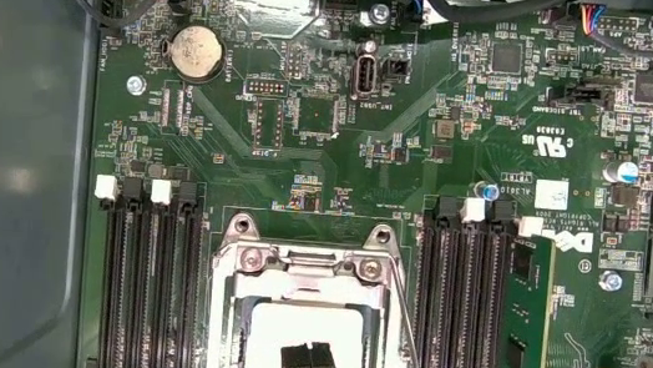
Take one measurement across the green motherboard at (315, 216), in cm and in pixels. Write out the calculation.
Actual size ≈ 22.5 cm
Endpoints: (89, 216), (652, 218)
Apparent size = √((652 - 89)² + (218 - 216)²) = 563 px
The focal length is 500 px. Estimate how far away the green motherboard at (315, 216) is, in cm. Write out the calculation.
Distance = focal length × actual size / apparent size = 500 × 22.5 / 563 = 20.0 cm
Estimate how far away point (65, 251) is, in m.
0.186
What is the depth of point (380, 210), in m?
0.196
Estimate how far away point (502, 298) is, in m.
0.190
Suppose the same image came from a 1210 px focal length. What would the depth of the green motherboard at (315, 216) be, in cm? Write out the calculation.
Distance = focal length × actual size / apparent size = 1210 × 22.5 / 563 = 48.4 cm
